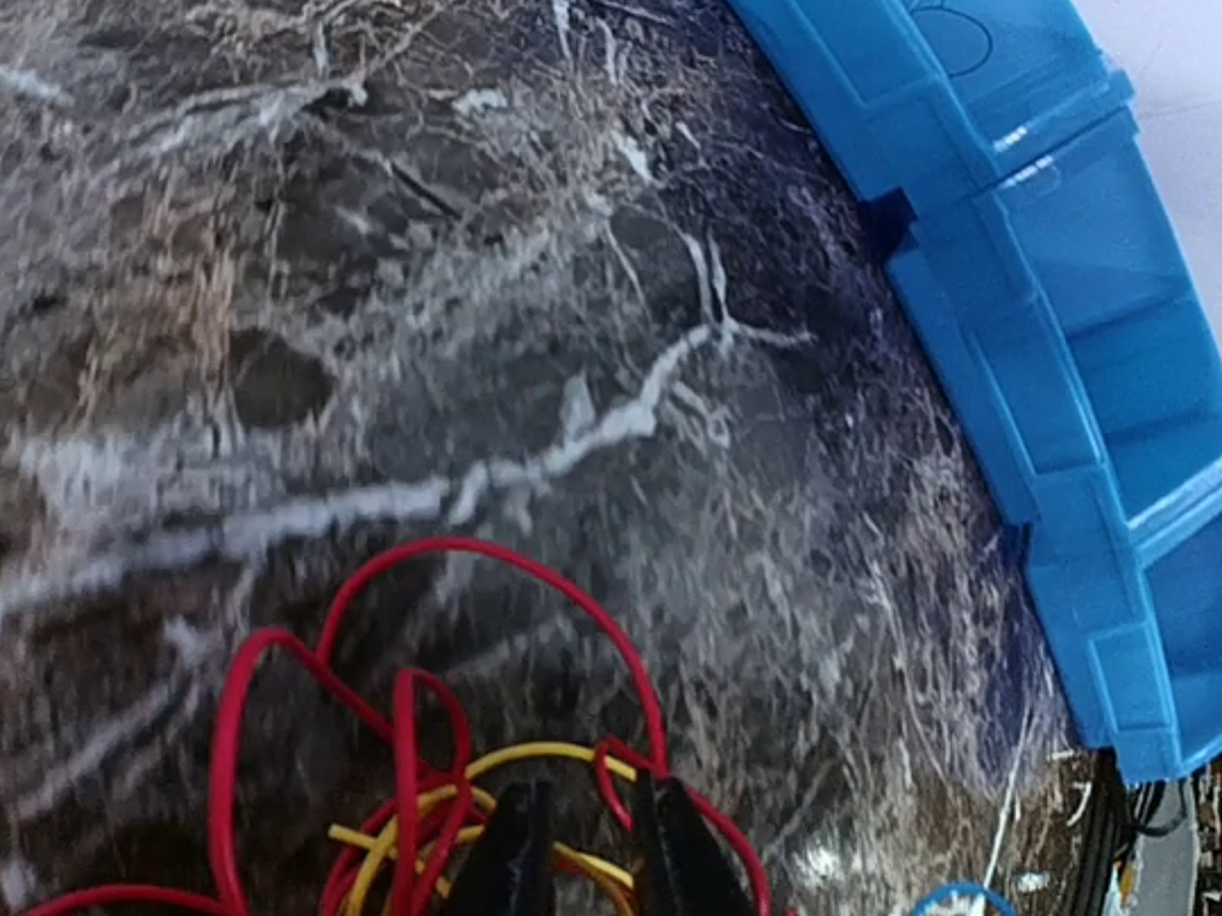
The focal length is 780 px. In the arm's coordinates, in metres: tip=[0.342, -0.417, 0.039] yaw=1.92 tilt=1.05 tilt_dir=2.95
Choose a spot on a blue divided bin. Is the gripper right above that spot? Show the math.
Blue divided bin: at (858, 17)
Where the gripper would land: (594, 812)
Error right in the picture ≈ 0.101 m
Error up in the picture ≈ 0.218 m
Picture right, in the arm's axes = (cos(yaw), sin(yaw)) = (cos(1.92), sin(1.92)) = (-0.342, 0.940)
Picture up, in the arm's axes = (-sin(yaw), cos(yaw)) = (-0.940, -0.342)
Move = error right × picture right + error up × picture up = 0.101 × (-0.342, 0.940) + 0.218 × (-0.940, -0.342) = (-0.239, 0.020) m
Goal = tip + move = (0.342, -0.417) + (-0.239, 0.020) = (0.103, -0.397) m
Length of the move = √((-0.239)² + 0.020²) = 0.240 m
Lined up (within 0.02 m)? 0.240 ≥ 0.02, so no
